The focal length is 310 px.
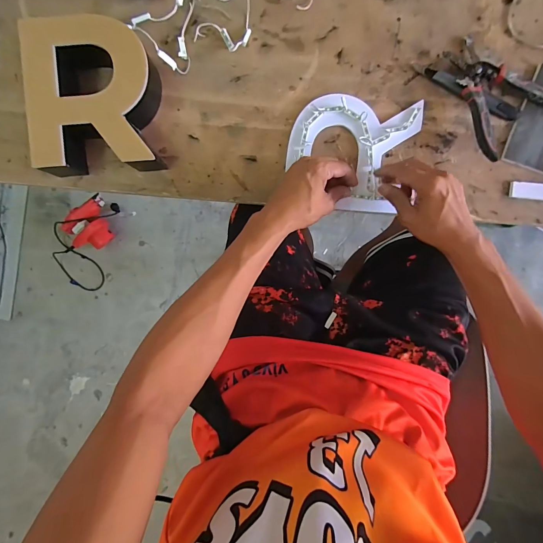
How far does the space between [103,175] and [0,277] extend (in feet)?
3.77

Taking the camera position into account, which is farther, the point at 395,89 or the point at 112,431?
the point at 395,89

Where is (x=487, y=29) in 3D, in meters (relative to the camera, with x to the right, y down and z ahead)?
(0.297, -0.333, 0.432)

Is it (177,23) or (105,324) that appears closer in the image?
(177,23)

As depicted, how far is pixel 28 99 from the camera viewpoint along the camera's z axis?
389 millimetres

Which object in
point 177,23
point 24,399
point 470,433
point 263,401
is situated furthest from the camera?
point 24,399

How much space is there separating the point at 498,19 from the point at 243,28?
349 mm

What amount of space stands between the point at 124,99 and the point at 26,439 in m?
1.58

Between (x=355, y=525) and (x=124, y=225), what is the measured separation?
122.7 centimetres

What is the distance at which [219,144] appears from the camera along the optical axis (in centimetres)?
44.5

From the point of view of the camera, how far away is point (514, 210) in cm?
44.4

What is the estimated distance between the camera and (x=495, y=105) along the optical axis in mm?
424

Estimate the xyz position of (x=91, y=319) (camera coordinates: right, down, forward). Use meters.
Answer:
(-0.718, 0.189, 1.230)

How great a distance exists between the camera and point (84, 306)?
1.22m

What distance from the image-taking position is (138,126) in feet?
1.44

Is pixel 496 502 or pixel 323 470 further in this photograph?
pixel 496 502

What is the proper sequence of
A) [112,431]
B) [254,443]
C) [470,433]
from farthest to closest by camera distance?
[470,433], [254,443], [112,431]

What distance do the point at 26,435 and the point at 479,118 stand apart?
1.83m

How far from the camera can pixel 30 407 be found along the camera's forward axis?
1.24m

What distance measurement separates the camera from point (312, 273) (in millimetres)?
485

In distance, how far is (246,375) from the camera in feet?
1.32

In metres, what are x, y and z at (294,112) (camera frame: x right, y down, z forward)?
(0.032, -0.226, 0.443)

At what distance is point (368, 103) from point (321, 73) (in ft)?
0.26
